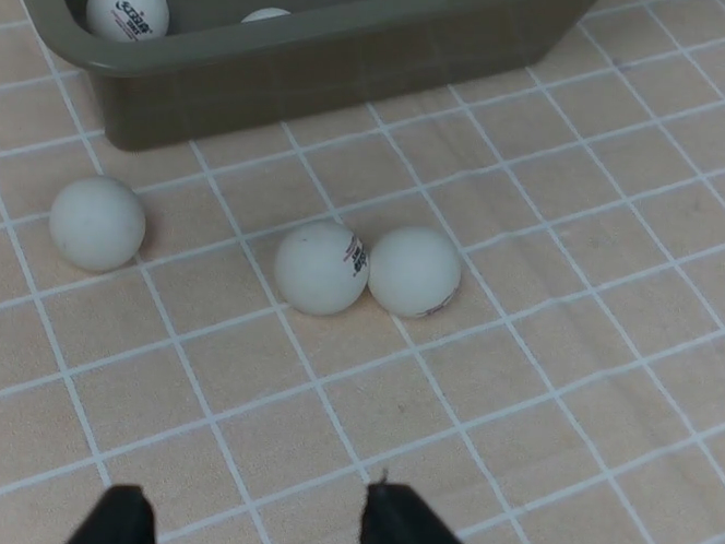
Camera distance of the surface at (12, 522)?
34.8 cm.
Tell me the distance from the viewpoint to the surface at (634, 217).
Roughly 50.5 cm.
What's the camera's distance to the surface at (164, 344)?
About 40.4 cm.
Which is the more faraway one, the surface at (355, 491) or the surface at (434, 130)?
The surface at (434, 130) is further away.
Is the surface at (473, 192) less than 30 cm from the camera? Answer yes or no.
No.
What's the camera depth reading for the surface at (529, 158)?
About 51.2 cm.
how far the surface at (634, 217) from the surface at (164, 344)
About 24.3 cm.
